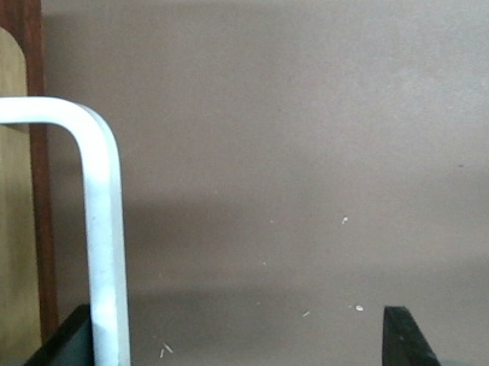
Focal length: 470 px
the white handle near (102, 259) vertical offset from gripper line, tool frame: up by 4 cm
the white handle near (102, 259) lateral side vs the fingertips: left
